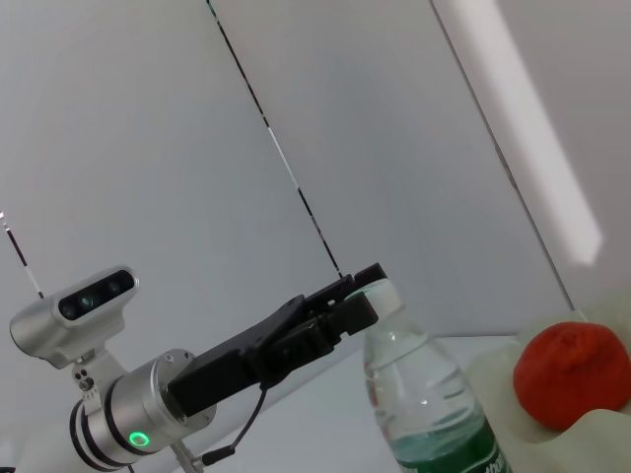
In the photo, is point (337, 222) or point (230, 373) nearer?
point (230, 373)

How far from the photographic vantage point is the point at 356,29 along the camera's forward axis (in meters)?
0.744

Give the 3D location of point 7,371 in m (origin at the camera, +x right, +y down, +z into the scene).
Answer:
(-0.413, 0.176, 0.790)

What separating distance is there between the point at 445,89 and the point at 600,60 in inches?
7.27

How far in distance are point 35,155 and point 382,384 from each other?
2.226 ft

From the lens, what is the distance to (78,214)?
33.37 inches

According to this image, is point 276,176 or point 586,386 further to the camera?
point 276,176

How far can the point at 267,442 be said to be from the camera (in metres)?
0.742

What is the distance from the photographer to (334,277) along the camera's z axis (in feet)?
3.285

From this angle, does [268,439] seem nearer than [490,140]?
No

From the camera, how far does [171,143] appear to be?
920 millimetres

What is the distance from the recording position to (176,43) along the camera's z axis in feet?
3.102

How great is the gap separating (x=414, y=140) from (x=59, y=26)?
1.787ft

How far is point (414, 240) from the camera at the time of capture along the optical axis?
80.7 centimetres

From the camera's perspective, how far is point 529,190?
620 millimetres

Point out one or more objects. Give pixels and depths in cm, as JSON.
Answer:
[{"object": "orange", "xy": [572, 374], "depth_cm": 43.6}, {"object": "bottle", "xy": [424, 395], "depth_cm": 33.6}]

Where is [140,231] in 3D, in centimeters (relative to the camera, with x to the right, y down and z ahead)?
(-26.7, -1.0, 88.1)

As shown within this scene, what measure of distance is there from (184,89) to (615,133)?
0.645 metres
